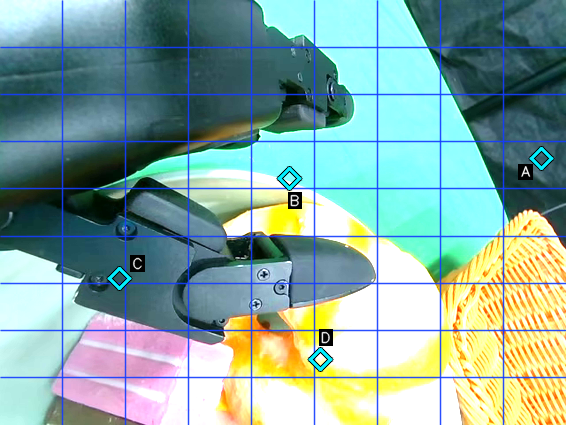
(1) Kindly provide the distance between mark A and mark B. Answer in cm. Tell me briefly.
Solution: Roughly 64 cm.
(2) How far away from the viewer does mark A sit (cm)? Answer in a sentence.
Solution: I'd say 67 cm.
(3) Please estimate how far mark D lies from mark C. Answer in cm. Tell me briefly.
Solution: approx 8 cm
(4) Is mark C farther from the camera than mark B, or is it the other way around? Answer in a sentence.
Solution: That's mark B.
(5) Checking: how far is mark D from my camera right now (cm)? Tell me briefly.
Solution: 13 cm or so.
